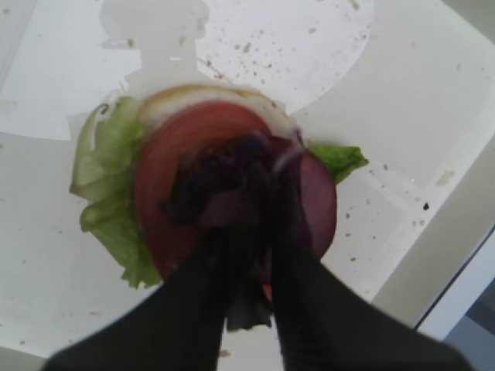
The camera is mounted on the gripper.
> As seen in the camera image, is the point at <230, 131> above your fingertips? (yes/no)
Yes.
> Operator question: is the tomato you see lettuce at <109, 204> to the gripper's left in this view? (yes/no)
Yes.
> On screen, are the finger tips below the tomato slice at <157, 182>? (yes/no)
Yes.
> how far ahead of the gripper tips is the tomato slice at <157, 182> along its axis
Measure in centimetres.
1.8
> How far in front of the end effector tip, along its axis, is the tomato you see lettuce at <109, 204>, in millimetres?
21
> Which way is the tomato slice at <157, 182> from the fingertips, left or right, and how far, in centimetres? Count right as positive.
-3.2
